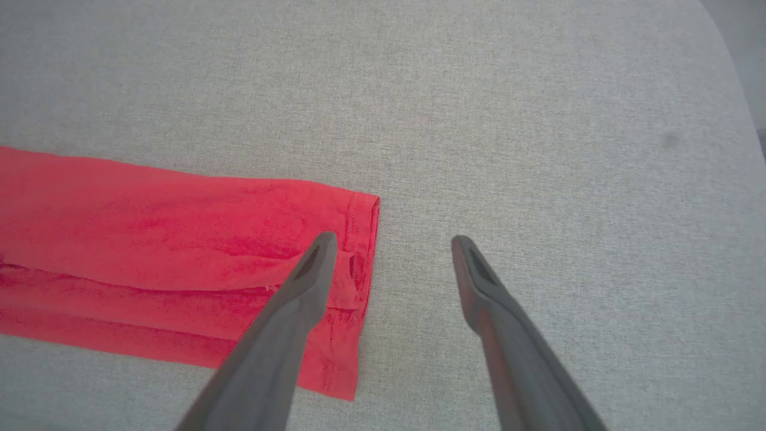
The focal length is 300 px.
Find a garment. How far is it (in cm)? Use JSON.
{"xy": [150, 253], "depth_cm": 20.7}
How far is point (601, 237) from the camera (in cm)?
20.8
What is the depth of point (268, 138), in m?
0.23
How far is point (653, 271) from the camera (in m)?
0.20
